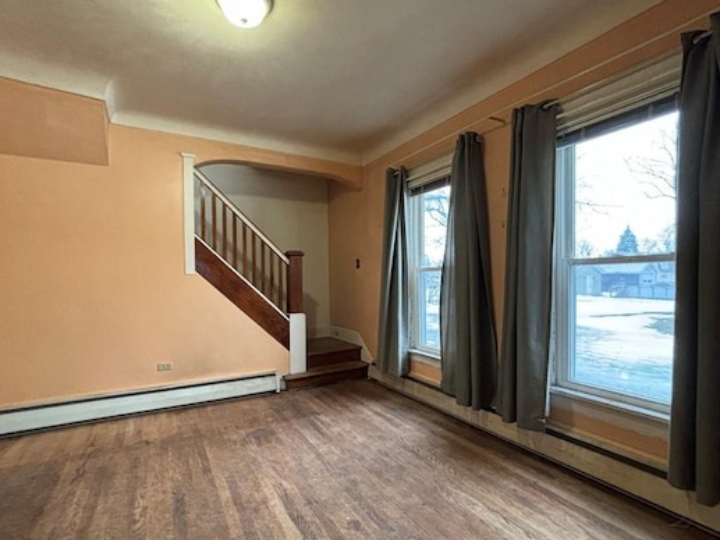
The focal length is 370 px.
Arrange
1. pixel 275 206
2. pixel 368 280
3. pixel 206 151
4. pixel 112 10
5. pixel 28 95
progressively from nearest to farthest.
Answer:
pixel 112 10 → pixel 28 95 → pixel 206 151 → pixel 368 280 → pixel 275 206

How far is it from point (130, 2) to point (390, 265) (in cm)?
268

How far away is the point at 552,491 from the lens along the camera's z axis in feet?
6.41

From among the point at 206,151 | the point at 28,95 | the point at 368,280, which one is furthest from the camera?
the point at 368,280

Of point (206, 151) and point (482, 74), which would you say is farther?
point (206, 151)

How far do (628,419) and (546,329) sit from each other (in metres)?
0.63

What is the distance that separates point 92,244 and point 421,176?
3.00m

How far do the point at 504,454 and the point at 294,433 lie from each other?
4.99 ft

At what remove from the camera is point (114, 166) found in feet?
10.7

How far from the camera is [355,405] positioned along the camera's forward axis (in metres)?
3.37

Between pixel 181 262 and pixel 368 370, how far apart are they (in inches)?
93.0

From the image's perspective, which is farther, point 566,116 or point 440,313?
point 440,313

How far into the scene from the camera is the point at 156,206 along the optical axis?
3.43 m

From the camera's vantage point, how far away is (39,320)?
2.94 meters

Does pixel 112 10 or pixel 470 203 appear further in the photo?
pixel 470 203

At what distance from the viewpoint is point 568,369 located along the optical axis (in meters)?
2.32

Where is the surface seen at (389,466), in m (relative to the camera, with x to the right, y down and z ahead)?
(0.19, 1.25, 2.24)

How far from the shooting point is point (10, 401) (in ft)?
9.20

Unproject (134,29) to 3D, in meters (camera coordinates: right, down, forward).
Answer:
(-1.33, -1.41, 2.24)

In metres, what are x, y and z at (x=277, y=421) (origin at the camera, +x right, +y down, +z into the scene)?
(-0.69, 1.29, 3.01)

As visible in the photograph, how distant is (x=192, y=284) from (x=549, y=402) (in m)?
3.18

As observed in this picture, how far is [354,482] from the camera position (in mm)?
2061

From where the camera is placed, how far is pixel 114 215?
326 centimetres
